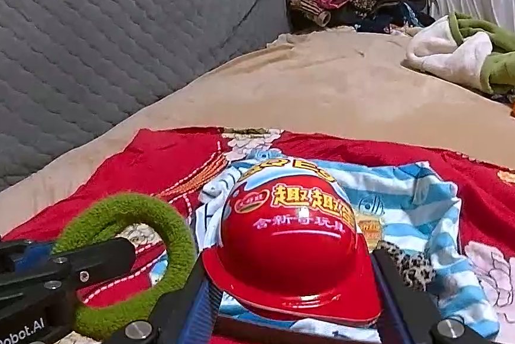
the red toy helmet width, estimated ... 1.8 inches.
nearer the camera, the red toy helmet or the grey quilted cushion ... The red toy helmet.
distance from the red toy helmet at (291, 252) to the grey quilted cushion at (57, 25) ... 33.8 inches.
